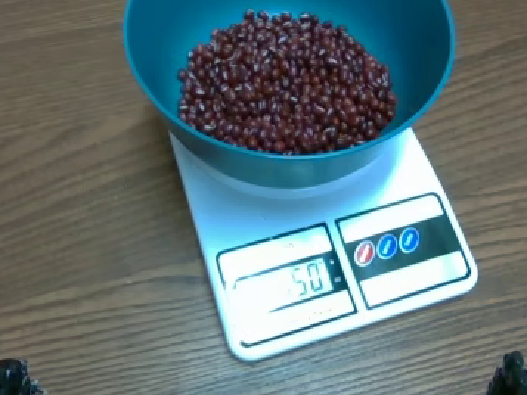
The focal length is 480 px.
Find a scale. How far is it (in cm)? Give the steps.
Location: (414, 268)
Edge pixels: (203, 251), (438, 183)
Size in the image = sqrt((438 - 203)^2 + (251 - 183)^2) = 245 px
Physical size ≈ 15.1 cm
Distance from the camera = focal length * physical size / size in the image = 480 * 15.1 / 245 = 29.6 cm
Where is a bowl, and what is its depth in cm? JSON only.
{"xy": [288, 19], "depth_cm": 31.4}
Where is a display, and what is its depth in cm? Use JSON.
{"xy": [295, 280], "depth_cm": 27.3}
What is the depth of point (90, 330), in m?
0.275
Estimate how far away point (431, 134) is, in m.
0.341
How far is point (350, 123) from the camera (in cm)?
27.1
